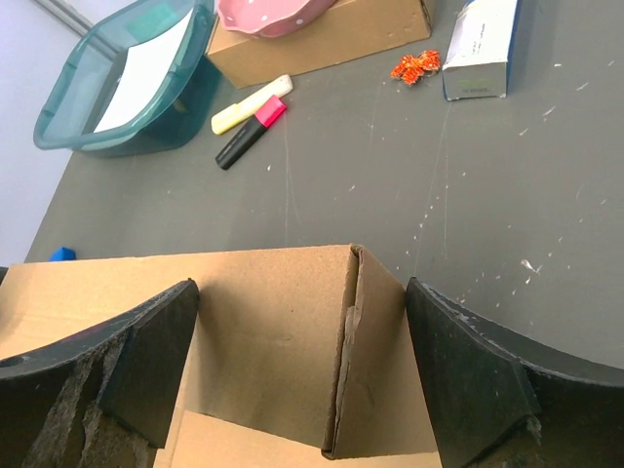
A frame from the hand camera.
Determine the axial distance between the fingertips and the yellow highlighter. Roughly 337 millimetres.
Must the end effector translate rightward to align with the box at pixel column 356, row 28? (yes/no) Yes.
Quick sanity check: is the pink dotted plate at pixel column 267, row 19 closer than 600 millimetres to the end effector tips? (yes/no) Yes.
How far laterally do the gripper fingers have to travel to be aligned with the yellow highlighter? 81 millimetres left.
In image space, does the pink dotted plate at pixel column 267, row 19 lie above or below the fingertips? Above.
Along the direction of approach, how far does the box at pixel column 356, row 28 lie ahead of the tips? Roughly 321 millimetres.
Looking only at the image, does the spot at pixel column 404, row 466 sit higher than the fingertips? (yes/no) No.
